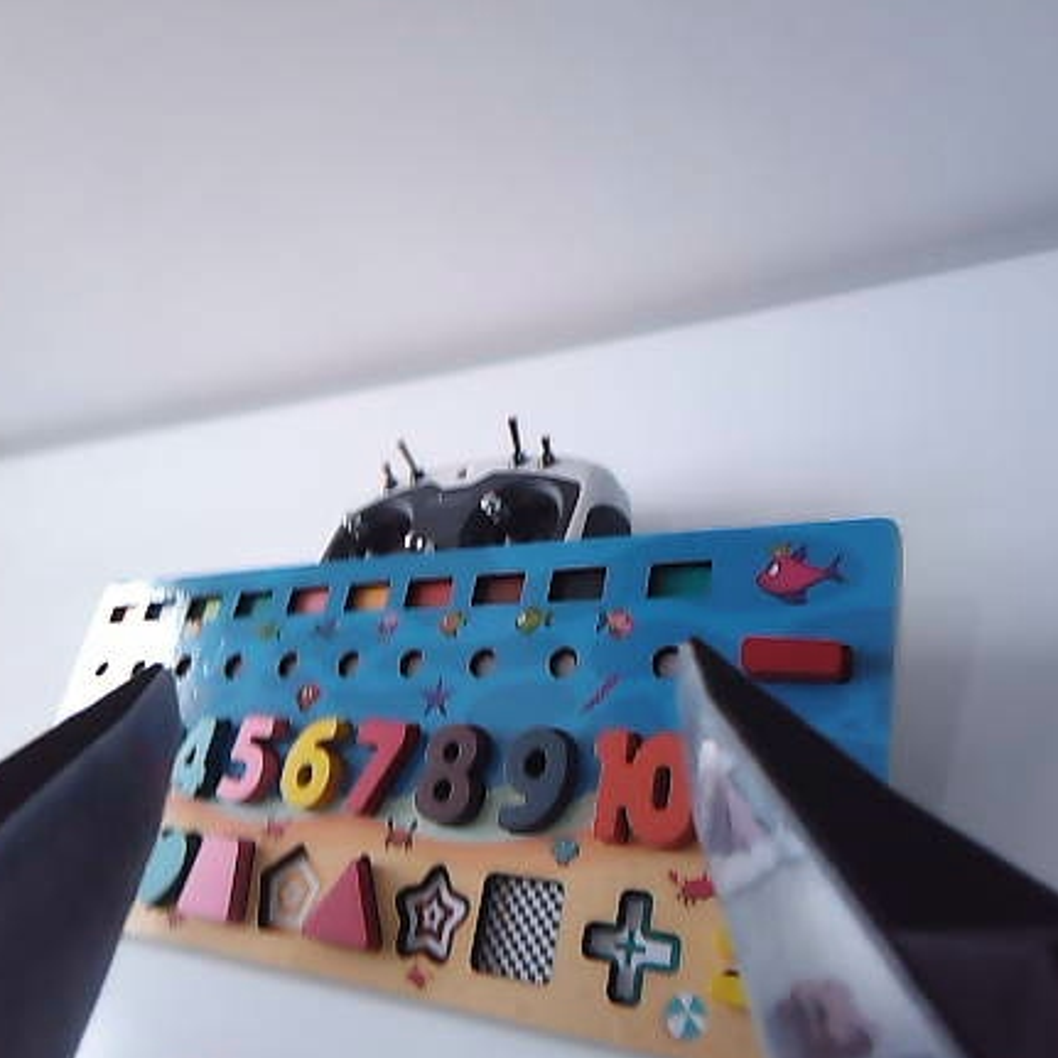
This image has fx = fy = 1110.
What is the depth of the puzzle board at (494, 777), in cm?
42.6
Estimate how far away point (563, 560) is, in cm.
44.8
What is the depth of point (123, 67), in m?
0.698
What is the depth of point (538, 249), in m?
0.704
